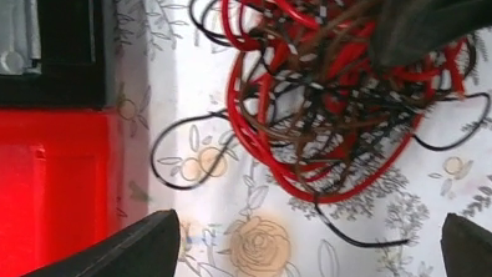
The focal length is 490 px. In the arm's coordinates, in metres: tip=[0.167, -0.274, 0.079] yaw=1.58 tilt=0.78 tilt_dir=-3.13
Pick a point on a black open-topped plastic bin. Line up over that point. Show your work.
Black open-topped plastic bin: at (46, 19)
Where the gripper would land: (312, 199)
Error right in the image ≈ -0.087 m
Error up in the image ≈ 0.065 m
Image right, in the arm's axes = (cos(yaw), sin(yaw)) = (cos(1.58), sin(1.58)) = (-0.009, 1.000)
Image up, in the arm's axes = (-sin(yaw), cos(yaw)) = (-1.000, -0.009)
Move = error right * image right + error up * image up = -0.087 * (-0.009, 1.000) + 0.065 * (-1.000, -0.009) = (-0.064, -0.088) m
Target = tip + move = (0.167, -0.274) + (-0.064, -0.088) = (0.103, -0.362) m
Length of the move = sqrt((-0.064)^2 + (-0.088)^2) = 0.109 m
Lined up already (within 0.02 m)? 0.109 >= 0.02, so no
